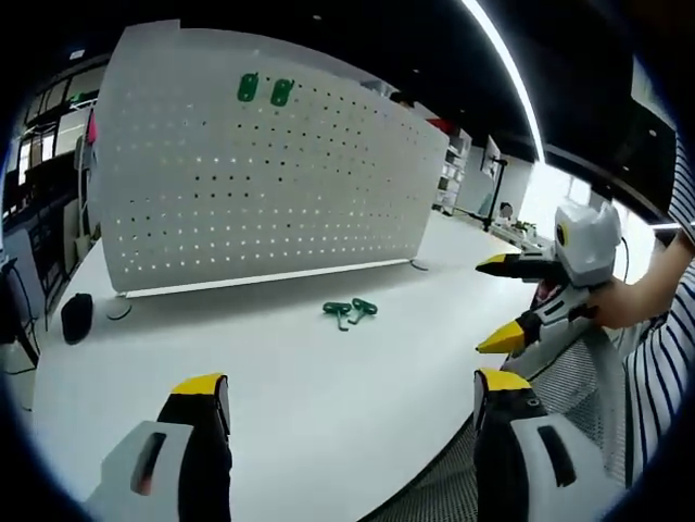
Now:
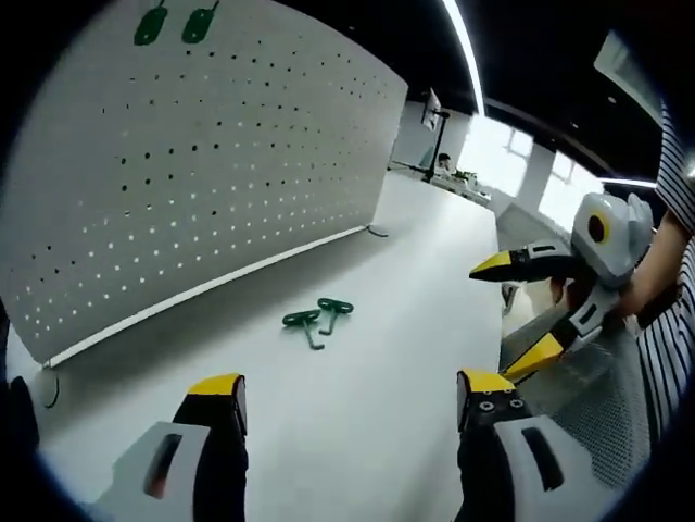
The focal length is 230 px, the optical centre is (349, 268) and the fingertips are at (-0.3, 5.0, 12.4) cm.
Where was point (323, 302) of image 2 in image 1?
[356, 301]
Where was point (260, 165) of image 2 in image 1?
[322, 198]
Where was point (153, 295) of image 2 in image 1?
[218, 273]
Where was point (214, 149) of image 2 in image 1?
[285, 182]
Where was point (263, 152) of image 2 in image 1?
[324, 189]
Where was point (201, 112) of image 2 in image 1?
[279, 155]
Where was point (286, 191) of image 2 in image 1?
[341, 220]
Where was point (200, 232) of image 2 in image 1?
[262, 237]
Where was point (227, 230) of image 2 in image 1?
[282, 240]
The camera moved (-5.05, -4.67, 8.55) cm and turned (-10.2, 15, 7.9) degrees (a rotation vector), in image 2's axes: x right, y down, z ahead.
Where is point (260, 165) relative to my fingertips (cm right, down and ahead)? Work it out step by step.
Match in image 1: (322, 198)
Lens distortion: too large to triangulate
Depth: about 24.6 cm
Right of the camera: about -10.9 cm
Down from the camera: about -12.5 cm
From the fingertips = (right, down, depth) - fingertips = (-10.9, -12.5, 24.6) - (-0.3, 5.0, 12.4) = (-10.6, -17.5, 12.2) cm
Between the fingers? no
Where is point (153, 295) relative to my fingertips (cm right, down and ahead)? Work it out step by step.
Match in image 1: (218, 273)
Lens distortion: too large to triangulate
Depth: about 19.4 cm
Right of the camera: about -22.8 cm
Down from the camera: about 3.1 cm
From the fingertips = (right, down, depth) - fingertips = (-22.8, 3.1, 19.4) - (-0.3, 5.0, 12.4) = (-22.5, -1.9, 7.0) cm
Between the fingers? no
